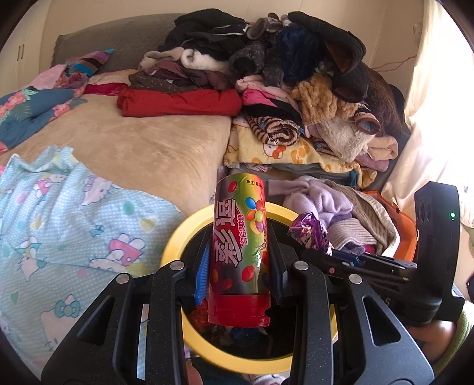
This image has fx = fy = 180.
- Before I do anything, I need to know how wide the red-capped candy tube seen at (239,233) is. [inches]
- Approximately 1.2 in.
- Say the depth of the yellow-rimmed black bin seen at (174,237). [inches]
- Approximately 8.8 in.
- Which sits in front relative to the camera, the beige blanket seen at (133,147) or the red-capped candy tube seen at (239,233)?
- It looks like the red-capped candy tube is nearer.
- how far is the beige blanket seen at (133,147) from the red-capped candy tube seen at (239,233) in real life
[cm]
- Best guess: 44.9 cm.
